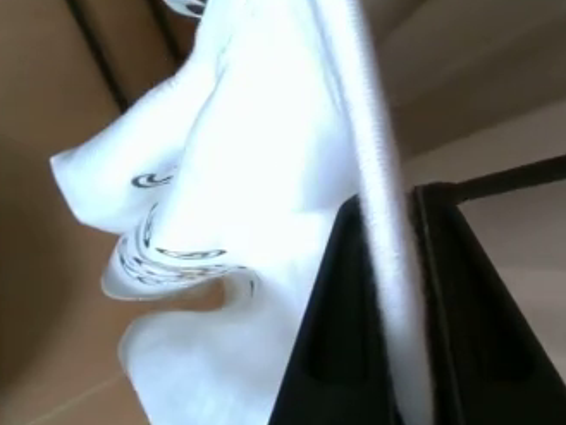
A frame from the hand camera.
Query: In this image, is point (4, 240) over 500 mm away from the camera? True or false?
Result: true
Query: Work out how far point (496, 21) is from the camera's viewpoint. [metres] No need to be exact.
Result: The z-distance from the camera to point (496, 21) is 0.68 m.
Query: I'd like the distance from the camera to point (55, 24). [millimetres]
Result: In camera coordinates, point (55, 24) has a depth of 1199 mm.
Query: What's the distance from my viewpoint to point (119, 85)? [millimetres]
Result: Seen from the camera, point (119, 85) lies at a depth of 1220 mm.
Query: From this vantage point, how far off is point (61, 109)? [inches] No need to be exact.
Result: The camera is separated from point (61, 109) by 47 in.
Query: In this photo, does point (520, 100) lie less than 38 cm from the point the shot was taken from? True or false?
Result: false
